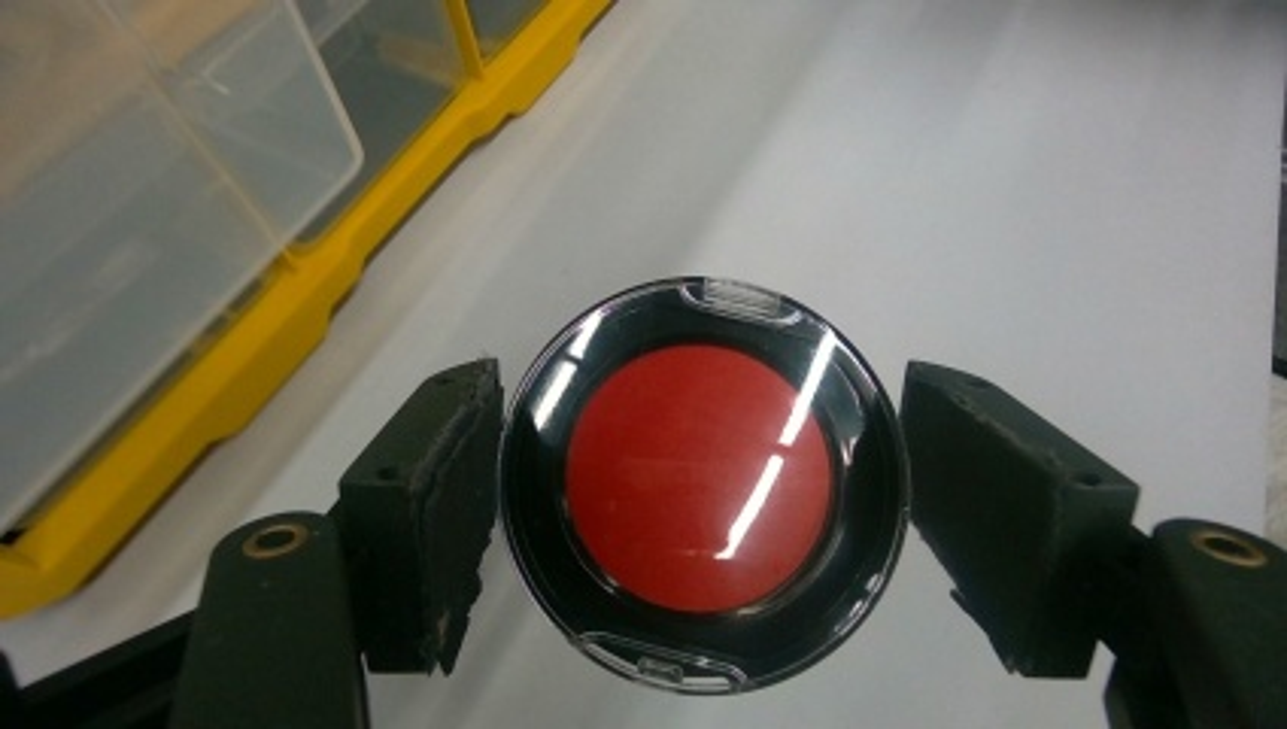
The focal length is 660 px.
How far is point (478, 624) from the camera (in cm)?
20.9
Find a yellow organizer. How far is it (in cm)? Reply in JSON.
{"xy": [247, 356], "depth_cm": 23.7}
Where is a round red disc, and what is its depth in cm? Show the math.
Pixel: (699, 463)
Endpoints: (698, 344), (698, 612)
Size in pixels = 612 - 344 = 268 px
Physical size ≈ 3.4 cm
Distance from the camera = focal length · physical size / size in pixels = 660 · 3.4 / 268 = 8.4 cm
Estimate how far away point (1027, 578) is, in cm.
7.0
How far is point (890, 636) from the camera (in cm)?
20.2
